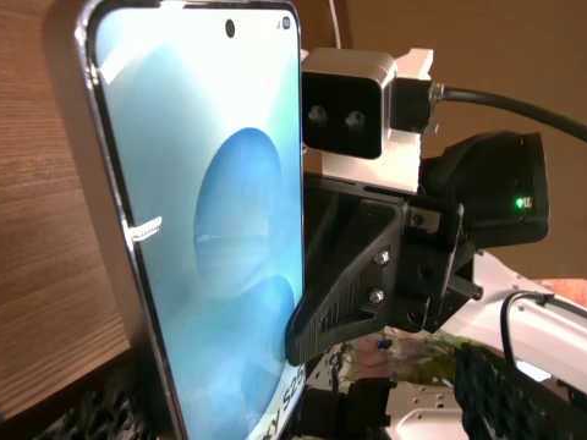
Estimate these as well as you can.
Q1. Camera distance of the phone at (176, 71)?
[A] 7.0 centimeters [B] 11.5 centimeters
A1. A

Q2. What's the left-right separation from the fingertips to the phone at (176, 71)?
[A] right 2.4 centimeters [B] left 2.4 centimeters
A2. B

